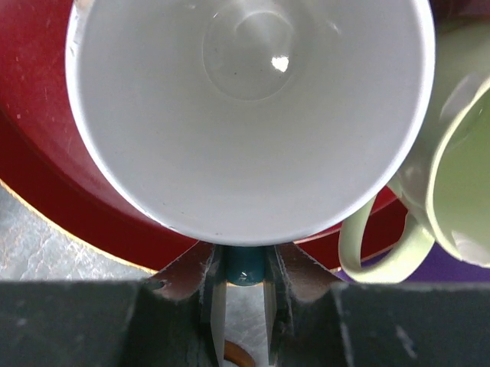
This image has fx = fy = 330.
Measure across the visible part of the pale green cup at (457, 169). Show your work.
Actual size ≈ 9.2 cm
Endpoints: (457, 21), (457, 258)
Size in the image = 258 − 21 = 237 px
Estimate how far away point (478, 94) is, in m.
0.095
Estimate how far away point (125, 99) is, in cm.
9.5
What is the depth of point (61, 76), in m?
0.169
